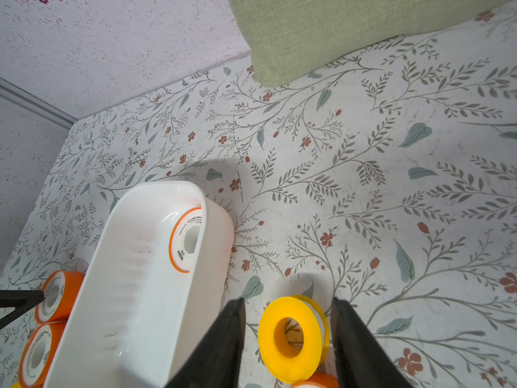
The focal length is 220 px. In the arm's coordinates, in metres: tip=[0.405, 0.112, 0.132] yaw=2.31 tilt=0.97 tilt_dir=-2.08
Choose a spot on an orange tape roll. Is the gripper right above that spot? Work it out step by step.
Orange tape roll: pixel (62, 286)
Where the gripper would land: (342, 306)
Gap right in the picture ≈ -0.431 m
Gap up in the picture ≈ 0.015 m
Picture right, in the arm's axes = (cos(yaw), sin(yaw)) = (cos(2.31), sin(2.31)) = (-0.674, 0.739)
Picture up, in the arm's axes = (-sin(yaw), cos(yaw)) = (-0.739, -0.674)
Move = gap right × picture right + gap up × picture up = -0.431 × (-0.674, 0.739) + 0.015 × (-0.739, -0.674) = (0.279, -0.329) m
New position = tip + move = (0.405, 0.112) + (0.279, -0.329) = (0.684, -0.217) m
Distance to move = √(0.279² + (-0.329)²) = 0.431 m
Lined up (within 0.02 m)? 0.431 ≥ 0.02, so no
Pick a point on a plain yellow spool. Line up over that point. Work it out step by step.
Plain yellow spool: pixel (292, 364)
Where the gripper would land: (342, 306)
Gap right in the picture ≈ -0.039 m
Gap up in the picture ≈ -0.040 m
Picture right, in the arm's axes = (cos(yaw), sin(yaw)) = (cos(2.31), sin(2.31)) = (-0.674, 0.739)
Picture up, in the arm's axes = (-sin(yaw), cos(yaw)) = (-0.739, -0.674)
Move = gap right × picture right + gap up × picture up = -0.039 × (-0.674, 0.739) + (-0.040) × (-0.739, -0.674) = (0.056, -0.002) m
New position = tip + move = (0.405, 0.112) + (0.056, -0.002) = (0.461, 0.110) m
Distance to move = √(0.056² + (-0.002)²) = 0.056 m
Lined up before the move (within 0.02 m)? 0.056 ≥ 0.02, so no
